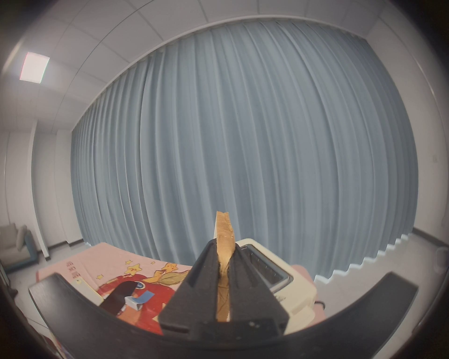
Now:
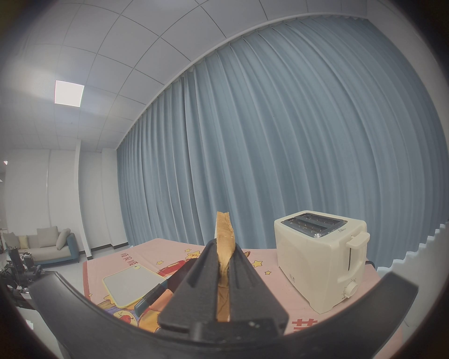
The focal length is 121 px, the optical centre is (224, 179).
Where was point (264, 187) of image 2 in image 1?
[217, 190]
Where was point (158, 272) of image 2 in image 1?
[97, 289]
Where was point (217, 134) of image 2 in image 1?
[173, 125]
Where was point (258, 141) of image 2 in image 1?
[216, 140]
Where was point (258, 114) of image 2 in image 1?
[221, 109]
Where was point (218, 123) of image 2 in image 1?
[175, 114]
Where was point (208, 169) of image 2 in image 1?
[159, 165]
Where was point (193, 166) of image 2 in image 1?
[144, 159]
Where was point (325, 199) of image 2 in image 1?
[281, 206]
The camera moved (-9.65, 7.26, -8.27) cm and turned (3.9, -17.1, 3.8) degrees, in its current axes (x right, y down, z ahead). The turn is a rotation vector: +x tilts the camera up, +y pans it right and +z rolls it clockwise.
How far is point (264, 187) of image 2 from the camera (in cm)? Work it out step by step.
Match in image 1: (217, 190)
Lens distortion: small
Without the rotation = (217, 190) rotated by (-3.9, 17.1, -3.8) degrees = (255, 198)
Disparity in y = 198 - 187 = 11 px
Pixels from centre = 198 - 179 = 19 px
Depth = (focal length * move down - pixels from centre * move ahead) / disparity = (121 * 7.26 - 19 * (-8.27)) / 11 = (878.46 - (-157.13)) / 11 = 1035.59 / 11 = 94.1 cm
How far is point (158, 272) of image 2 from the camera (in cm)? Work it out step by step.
Match in image 1: (97, 289)
Lens distortion: too large to triangulate
Estimated depth ~ 37.7 cm
